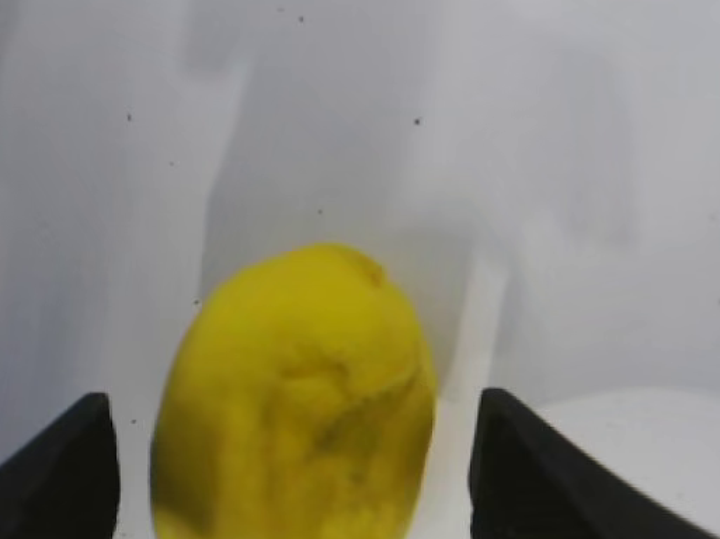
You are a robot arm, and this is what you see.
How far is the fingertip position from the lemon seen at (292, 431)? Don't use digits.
one centimetre

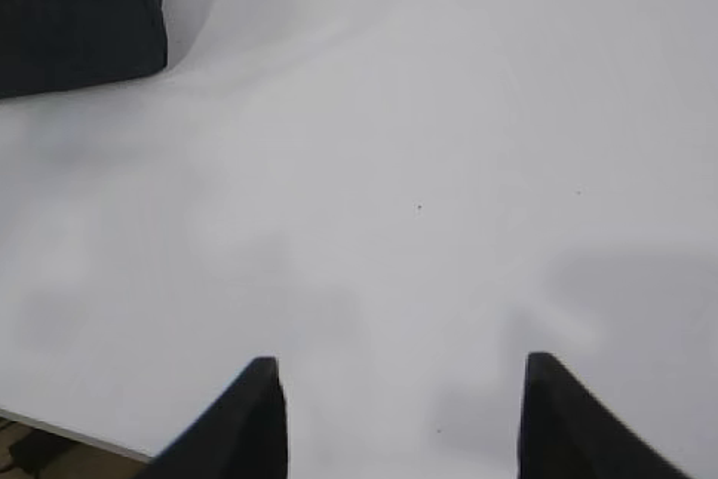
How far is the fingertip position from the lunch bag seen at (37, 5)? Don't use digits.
forty-two centimetres

